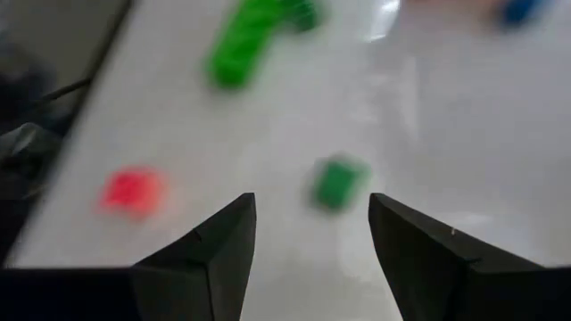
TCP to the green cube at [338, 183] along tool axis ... 9.2 centimeters
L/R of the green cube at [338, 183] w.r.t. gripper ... Right
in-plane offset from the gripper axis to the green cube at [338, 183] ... Right by 2.7 centimeters, then down by 3.1 centimeters
